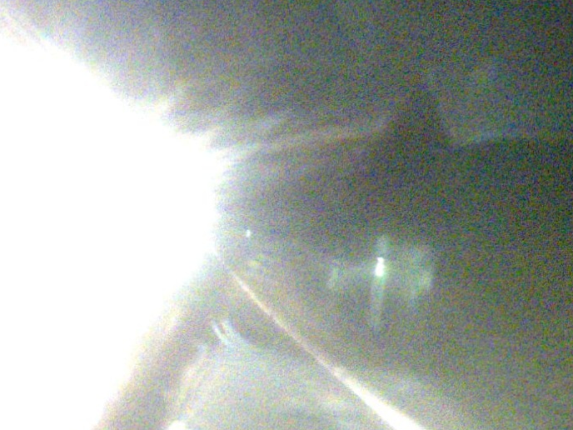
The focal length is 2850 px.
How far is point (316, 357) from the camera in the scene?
24.6 m

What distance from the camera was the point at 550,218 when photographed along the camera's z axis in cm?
3211

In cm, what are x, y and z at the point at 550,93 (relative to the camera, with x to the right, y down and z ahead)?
(410, -187, 4458)

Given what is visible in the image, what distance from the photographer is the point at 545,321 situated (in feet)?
77.4

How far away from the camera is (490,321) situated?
26515mm

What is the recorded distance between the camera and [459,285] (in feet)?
106

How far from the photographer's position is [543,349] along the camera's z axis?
2174cm

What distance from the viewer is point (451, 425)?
16.5m

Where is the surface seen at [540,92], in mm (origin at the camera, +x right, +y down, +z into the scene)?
(3930, -1881, 44473)

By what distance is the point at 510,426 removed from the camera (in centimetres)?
1597

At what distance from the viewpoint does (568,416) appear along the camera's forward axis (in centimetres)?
1691

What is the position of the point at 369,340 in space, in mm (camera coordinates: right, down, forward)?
(712, 1065, 24523)
